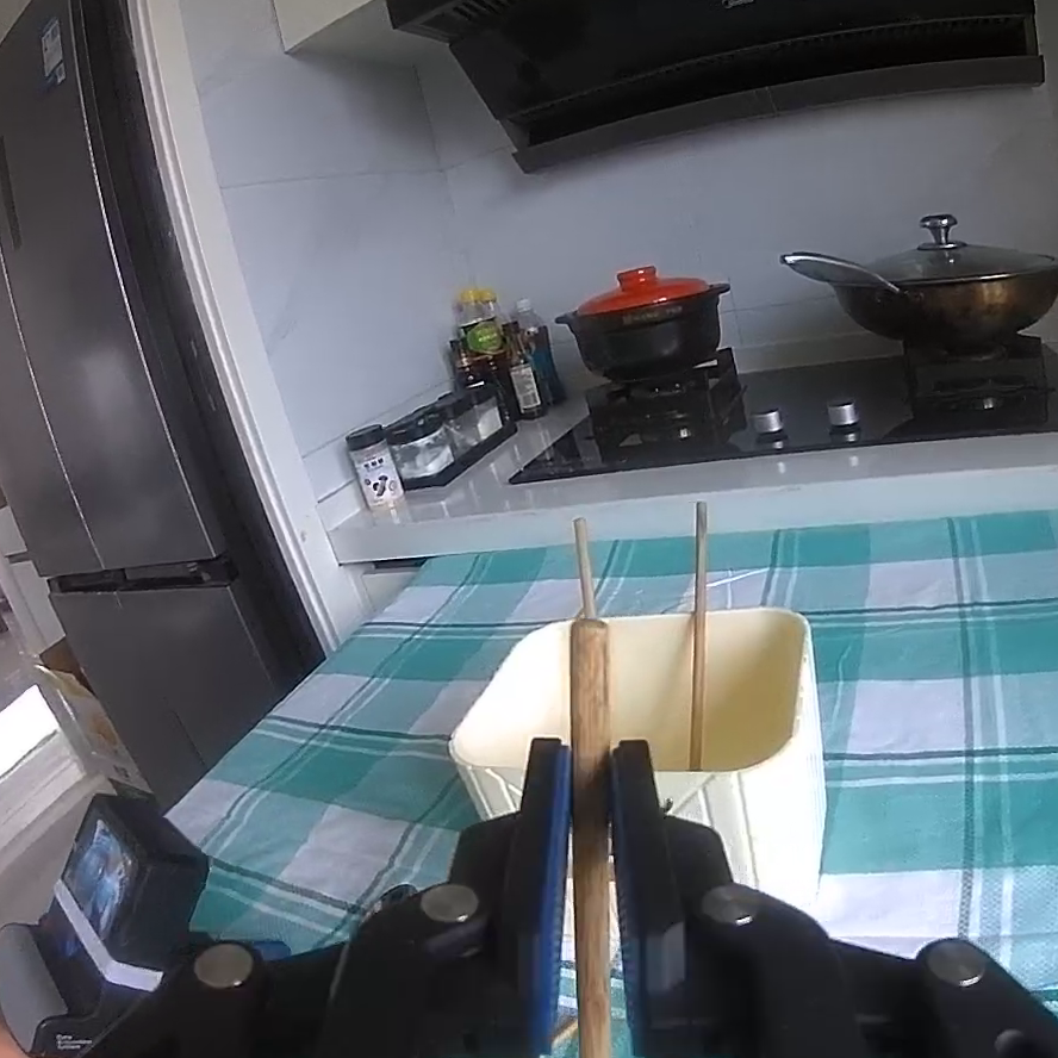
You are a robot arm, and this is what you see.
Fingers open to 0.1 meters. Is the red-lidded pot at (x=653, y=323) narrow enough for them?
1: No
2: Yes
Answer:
1
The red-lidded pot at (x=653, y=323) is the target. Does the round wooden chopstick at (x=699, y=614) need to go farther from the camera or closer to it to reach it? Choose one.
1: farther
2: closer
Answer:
1
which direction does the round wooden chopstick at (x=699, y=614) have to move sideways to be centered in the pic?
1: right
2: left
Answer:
2
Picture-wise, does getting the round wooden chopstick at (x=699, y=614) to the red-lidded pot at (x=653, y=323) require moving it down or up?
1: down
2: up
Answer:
2
